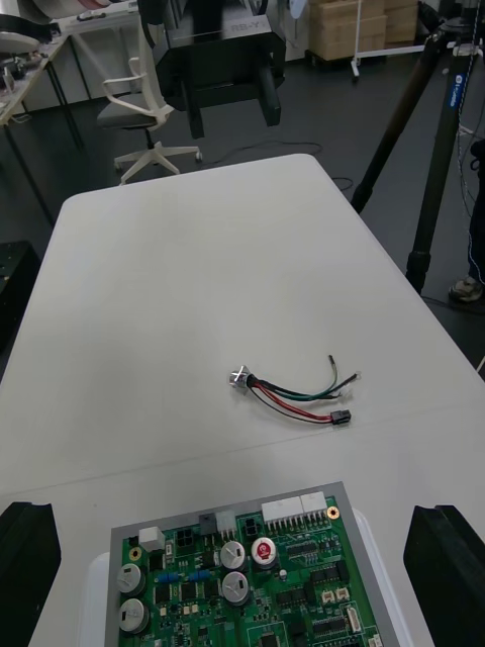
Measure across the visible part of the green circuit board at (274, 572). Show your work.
Physical size ≈ 15.6 cm
Edge pixels: (142, 572), (358, 572)
Apparent size = 358 − 142 = 216 px
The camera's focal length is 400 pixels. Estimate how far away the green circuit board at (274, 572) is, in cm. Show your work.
Distance from the camera = focal length × physical size / apparent size = 400 × 15.6 / 216 = 28.9 cm
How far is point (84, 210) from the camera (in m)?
1.072
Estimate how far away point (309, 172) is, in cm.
106.7
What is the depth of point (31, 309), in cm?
78.2
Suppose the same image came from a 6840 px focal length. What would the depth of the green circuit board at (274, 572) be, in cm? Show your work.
Distance from the camera = focal length × physical size / apparent size = 6840 × 15.6 / 216 = 494.0 cm
